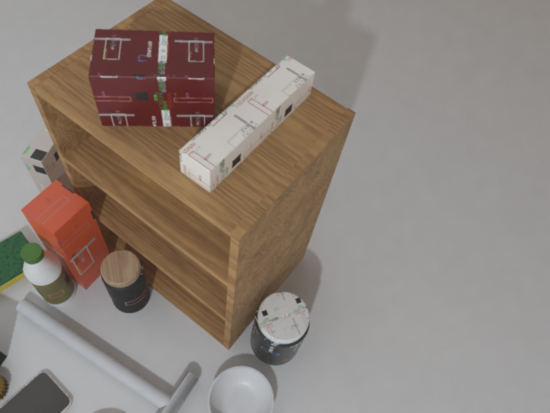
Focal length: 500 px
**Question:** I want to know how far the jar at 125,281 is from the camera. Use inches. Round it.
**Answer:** It's roughly 30 inches from the lens.

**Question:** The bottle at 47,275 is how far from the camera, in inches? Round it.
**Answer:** Around 30 inches.

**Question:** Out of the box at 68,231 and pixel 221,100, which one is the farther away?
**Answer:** The box at 68,231 is further.

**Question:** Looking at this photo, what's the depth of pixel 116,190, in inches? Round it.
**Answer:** Looks like 26 inches.

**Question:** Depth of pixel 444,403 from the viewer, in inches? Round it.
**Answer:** It's roughly 33 inches from the lens.

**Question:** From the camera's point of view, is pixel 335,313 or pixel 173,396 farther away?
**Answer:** That would be pixel 335,313.

